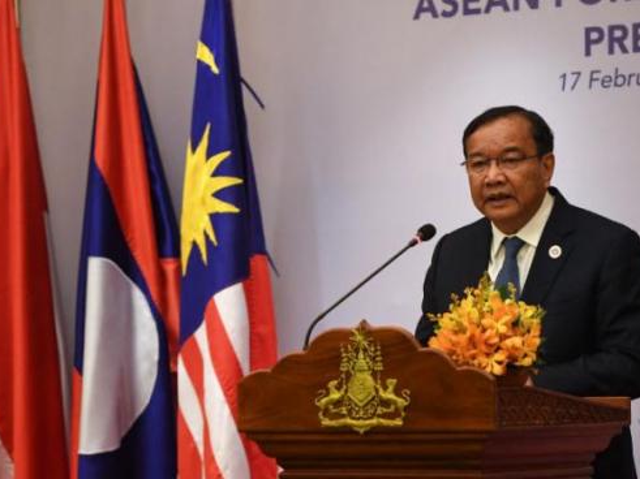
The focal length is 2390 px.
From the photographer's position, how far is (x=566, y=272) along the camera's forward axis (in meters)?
5.78

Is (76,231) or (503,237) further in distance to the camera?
(76,231)

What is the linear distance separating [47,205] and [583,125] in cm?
221

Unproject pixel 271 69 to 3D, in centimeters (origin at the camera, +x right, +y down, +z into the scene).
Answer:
(-19, -66, 929)

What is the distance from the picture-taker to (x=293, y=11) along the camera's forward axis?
924 cm

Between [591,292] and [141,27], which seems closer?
[591,292]

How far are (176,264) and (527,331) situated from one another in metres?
4.57

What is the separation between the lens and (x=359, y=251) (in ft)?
29.4

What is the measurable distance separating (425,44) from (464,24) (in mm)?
183

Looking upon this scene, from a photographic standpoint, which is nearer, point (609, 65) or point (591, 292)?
point (591, 292)

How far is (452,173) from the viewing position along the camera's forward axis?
877 cm

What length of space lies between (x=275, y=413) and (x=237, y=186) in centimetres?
414

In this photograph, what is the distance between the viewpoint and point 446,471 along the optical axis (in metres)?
4.14

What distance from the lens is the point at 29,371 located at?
29.0 feet

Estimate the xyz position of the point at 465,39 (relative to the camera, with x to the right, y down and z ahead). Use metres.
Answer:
(0.54, -0.73, 8.76)

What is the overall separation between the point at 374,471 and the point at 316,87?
497 centimetres

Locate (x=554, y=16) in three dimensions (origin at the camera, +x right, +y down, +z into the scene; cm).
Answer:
(84, -80, 851)

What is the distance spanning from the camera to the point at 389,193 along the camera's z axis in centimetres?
892

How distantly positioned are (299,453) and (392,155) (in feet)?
15.2

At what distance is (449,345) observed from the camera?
4405 mm

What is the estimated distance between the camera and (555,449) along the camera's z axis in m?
4.44
